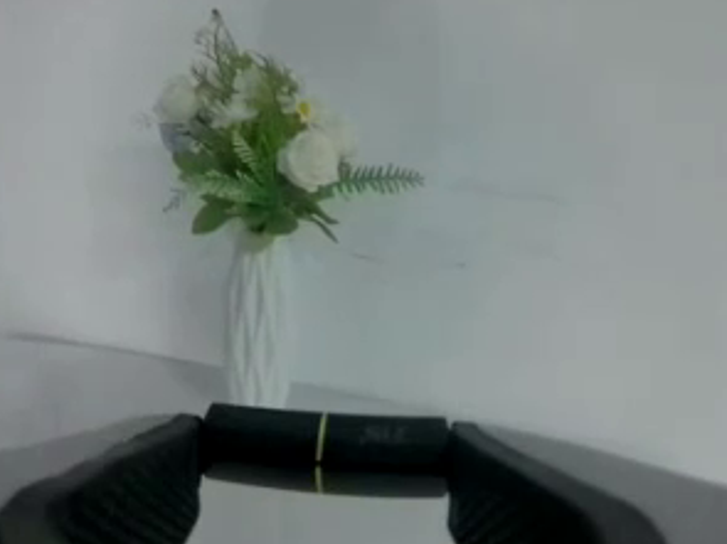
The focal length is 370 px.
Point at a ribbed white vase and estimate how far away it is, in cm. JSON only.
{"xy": [257, 286], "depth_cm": 31.9}
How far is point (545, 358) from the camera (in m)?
0.396
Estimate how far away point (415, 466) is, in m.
0.090
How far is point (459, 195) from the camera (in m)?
0.381
